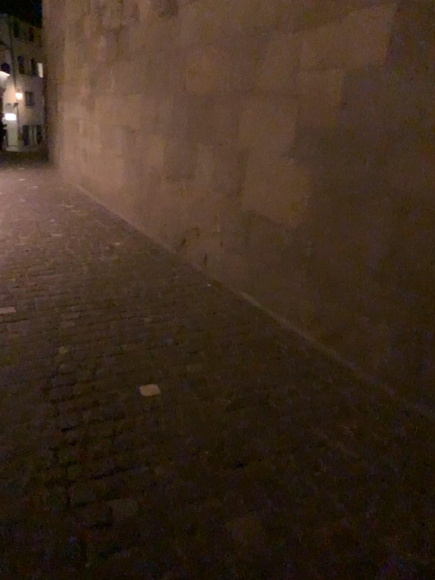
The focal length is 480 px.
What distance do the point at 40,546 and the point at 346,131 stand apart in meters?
2.27

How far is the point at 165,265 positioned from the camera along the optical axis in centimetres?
406

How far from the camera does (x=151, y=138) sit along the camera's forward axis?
480 centimetres

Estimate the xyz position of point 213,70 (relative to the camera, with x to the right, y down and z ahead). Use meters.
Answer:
(-0.03, -1.64, 3.69)

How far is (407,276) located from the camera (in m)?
2.26

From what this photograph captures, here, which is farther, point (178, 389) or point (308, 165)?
point (308, 165)

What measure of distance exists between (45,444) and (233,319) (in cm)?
145

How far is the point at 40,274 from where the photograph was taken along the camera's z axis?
376 centimetres

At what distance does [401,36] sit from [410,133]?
445mm

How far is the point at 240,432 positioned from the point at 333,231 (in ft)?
4.07

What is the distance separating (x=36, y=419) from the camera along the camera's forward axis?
2080mm

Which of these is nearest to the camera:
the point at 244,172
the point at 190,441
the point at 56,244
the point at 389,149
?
the point at 190,441

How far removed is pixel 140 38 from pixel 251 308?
3.35 metres

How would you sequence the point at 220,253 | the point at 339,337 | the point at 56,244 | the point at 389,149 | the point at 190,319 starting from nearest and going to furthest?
the point at 389,149, the point at 339,337, the point at 190,319, the point at 220,253, the point at 56,244

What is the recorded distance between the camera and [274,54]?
9.82ft

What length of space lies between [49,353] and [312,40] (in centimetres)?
226

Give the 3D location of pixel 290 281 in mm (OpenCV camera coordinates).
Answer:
(462, -17, 3031)

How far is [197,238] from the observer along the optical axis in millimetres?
4098

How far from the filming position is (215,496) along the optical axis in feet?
5.63

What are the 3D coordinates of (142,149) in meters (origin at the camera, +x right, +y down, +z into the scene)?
(-0.77, -1.39, 4.99)

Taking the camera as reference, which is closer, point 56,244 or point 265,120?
point 265,120

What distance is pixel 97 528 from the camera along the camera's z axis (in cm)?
157

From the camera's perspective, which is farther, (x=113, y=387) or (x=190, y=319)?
(x=190, y=319)
